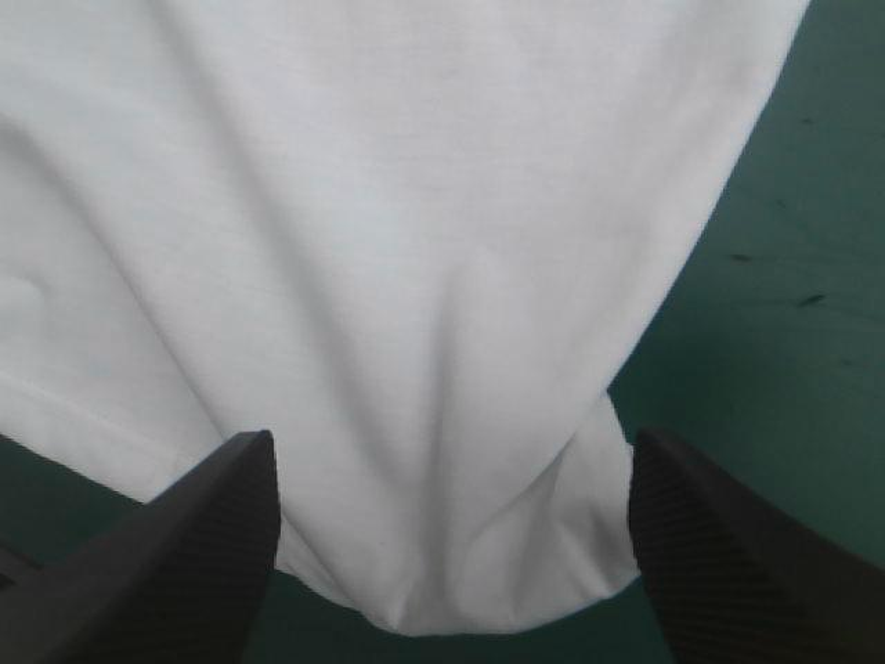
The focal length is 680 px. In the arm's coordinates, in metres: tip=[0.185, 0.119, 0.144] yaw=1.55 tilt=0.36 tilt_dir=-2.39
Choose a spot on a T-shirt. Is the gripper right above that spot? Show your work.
T-shirt: at (382, 234)
Where the gripper would land: (499, 403)
Error right in the image ≈ -0.034 m
Error up in the image ≈ 0.042 m
Image right, in the arm's axes = (cos(yaw), sin(yaw)) = (cos(1.55), sin(1.55)) = (0.021, 1.000)
Image up, in the arm's axes = (-sin(yaw), cos(yaw)) = (-1.000, 0.021)
Move = error right × image right + error up × image up = -0.034 × (0.021, 1.000) + 0.042 × (-1.000, 0.021) = (-0.043, -0.033) m
Target = tip + move = (0.185, 0.119) + (-0.043, -0.033) = (0.142, 0.086) m
Distance to move = √((-0.043)² + (-0.033)²) = 0.054 m
Lined up (within 0.02 m)? 0.054 ≥ 0.02, so no
